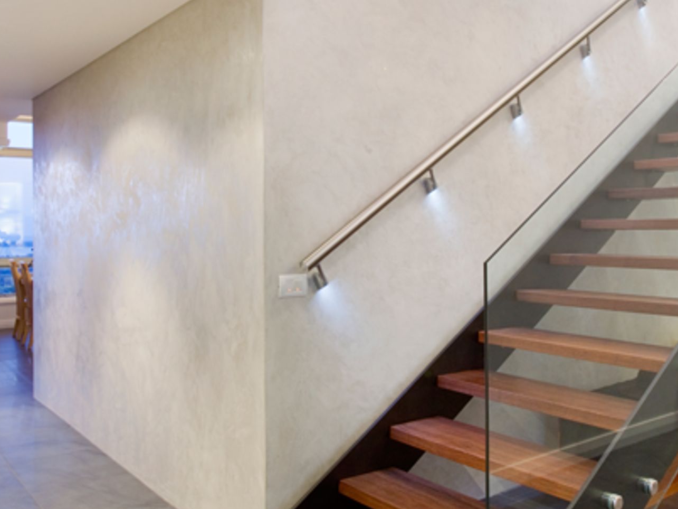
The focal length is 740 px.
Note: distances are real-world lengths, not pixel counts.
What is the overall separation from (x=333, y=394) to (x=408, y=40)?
5.28 feet

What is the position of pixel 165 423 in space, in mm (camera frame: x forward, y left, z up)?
(3891, 865, -858)

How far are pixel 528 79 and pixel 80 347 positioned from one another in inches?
137

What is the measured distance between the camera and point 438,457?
3472 millimetres

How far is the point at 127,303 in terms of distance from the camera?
4.40 m

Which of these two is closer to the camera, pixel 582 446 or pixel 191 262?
pixel 582 446

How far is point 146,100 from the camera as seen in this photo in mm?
4077

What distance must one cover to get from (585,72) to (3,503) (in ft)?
12.9

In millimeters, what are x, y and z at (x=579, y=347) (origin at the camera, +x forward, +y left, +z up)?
(2555, -863, -331)

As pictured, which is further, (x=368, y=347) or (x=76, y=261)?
(x=76, y=261)

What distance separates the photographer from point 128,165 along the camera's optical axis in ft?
14.3

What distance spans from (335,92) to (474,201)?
0.94 meters

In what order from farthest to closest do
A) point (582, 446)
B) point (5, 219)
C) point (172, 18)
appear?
point (5, 219) → point (172, 18) → point (582, 446)

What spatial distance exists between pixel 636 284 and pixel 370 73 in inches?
56.4

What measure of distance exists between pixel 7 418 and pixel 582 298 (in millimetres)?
4606

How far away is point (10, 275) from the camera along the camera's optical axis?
11528 millimetres

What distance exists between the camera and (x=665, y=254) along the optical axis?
111 inches

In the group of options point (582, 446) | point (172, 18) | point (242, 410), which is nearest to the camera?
point (582, 446)

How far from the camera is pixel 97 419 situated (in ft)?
16.1

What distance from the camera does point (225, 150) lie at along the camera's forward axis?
3240 millimetres

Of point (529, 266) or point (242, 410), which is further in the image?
point (242, 410)

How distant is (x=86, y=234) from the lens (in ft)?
16.7

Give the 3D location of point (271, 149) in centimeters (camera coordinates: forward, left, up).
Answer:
(295, 26, 42)
